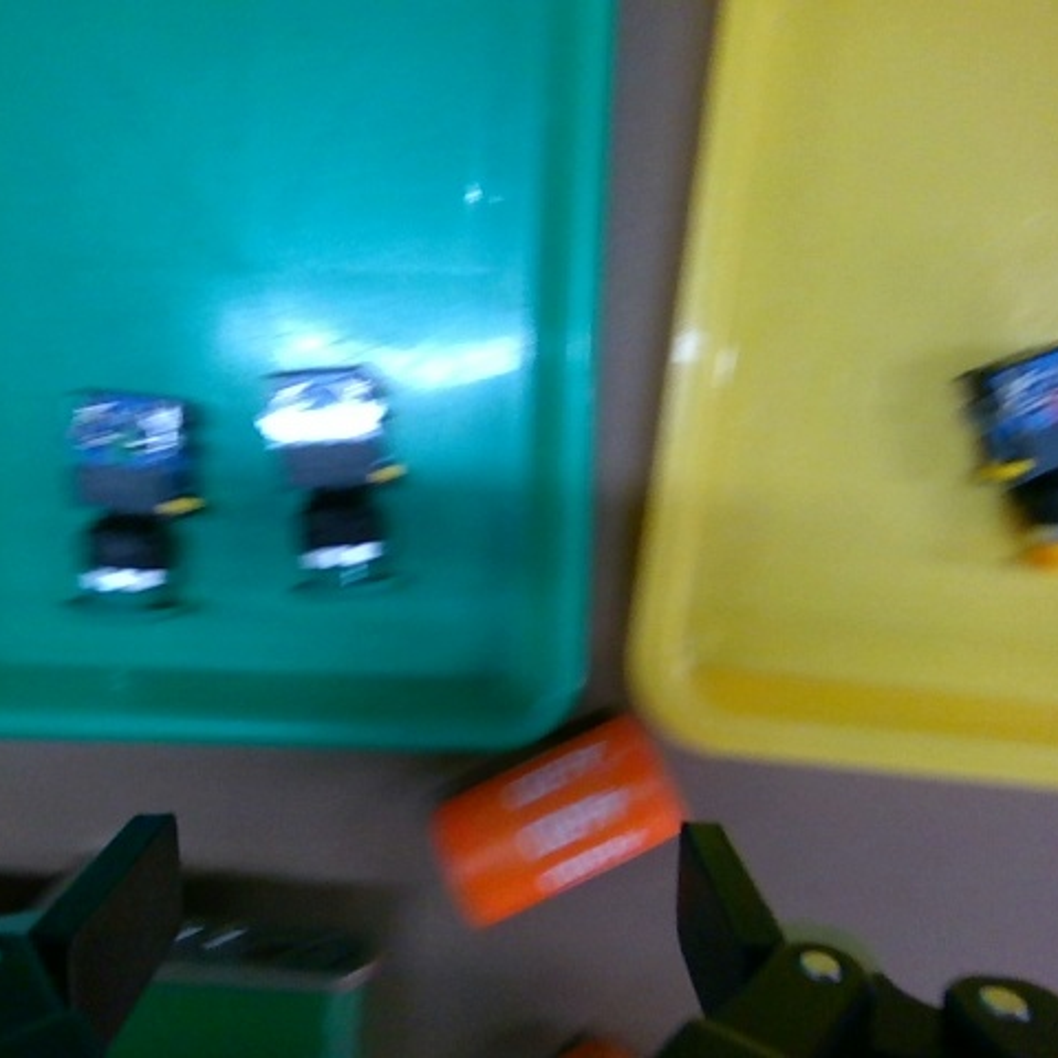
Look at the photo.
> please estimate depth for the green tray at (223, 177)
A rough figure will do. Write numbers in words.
thirty centimetres
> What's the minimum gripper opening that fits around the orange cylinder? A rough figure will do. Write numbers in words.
five centimetres
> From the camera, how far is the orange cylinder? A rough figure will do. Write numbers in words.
twenty-nine centimetres
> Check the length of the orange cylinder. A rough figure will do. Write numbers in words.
nine centimetres
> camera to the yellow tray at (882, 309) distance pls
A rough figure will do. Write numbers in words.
thirty-one centimetres
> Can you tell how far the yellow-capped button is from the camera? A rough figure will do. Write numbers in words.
twenty-nine centimetres
